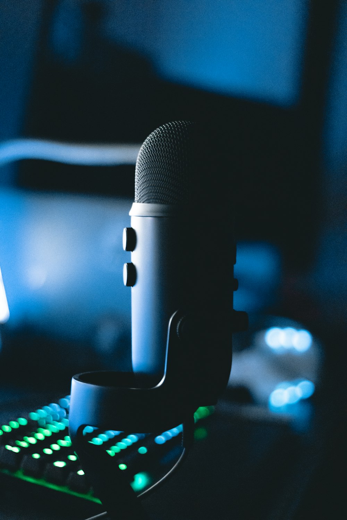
A gripper closing on the microphone head near (176, 165) needs an opening of about 6.7 centimetres.
The true length of the microphone near (166, 305), not its pixel size, is 27.6 centimetres.
